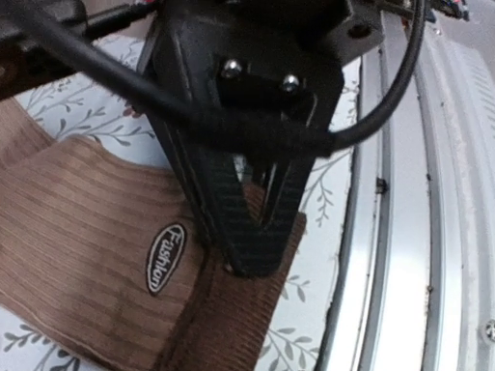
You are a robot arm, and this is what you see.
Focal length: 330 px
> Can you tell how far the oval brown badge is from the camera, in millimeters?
Roughly 118mm from the viewpoint.
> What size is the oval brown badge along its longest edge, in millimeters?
Roughly 28mm.
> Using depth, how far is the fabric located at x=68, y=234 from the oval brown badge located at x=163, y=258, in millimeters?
Looks like 43mm.
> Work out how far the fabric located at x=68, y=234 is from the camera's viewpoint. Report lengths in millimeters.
Somewhere near 125mm.
